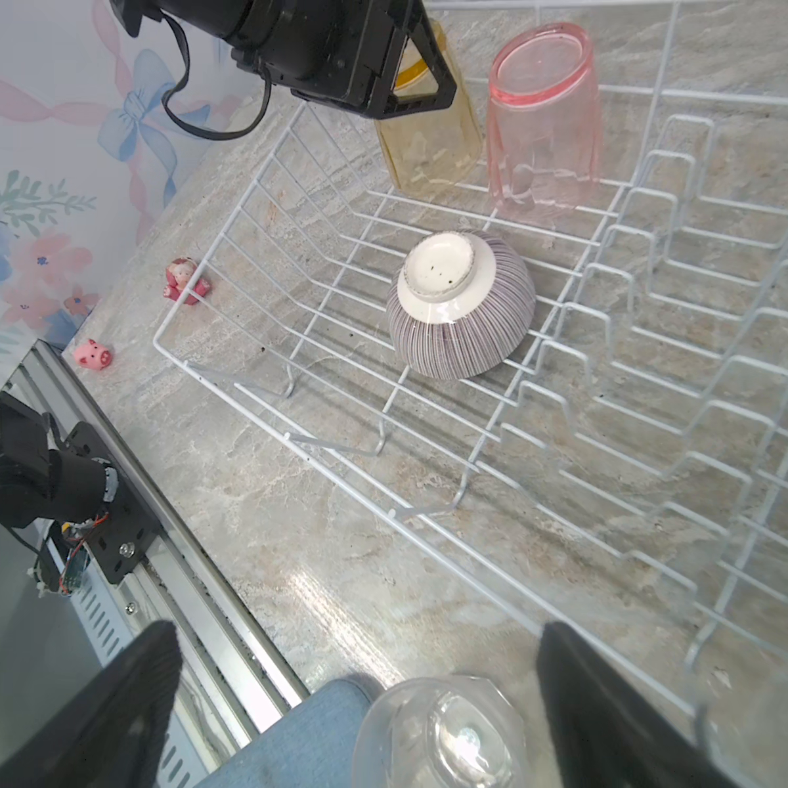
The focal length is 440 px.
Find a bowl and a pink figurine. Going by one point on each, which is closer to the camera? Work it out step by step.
Bowl: pixel (463, 291), depth ≈ 29.0 cm
Pink figurine: pixel (91, 354), depth ≈ 54.9 cm
Comparison: 29.0 < 54.9
Answer: bowl
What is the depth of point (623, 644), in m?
0.257
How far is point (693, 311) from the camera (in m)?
0.300
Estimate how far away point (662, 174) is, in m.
0.341
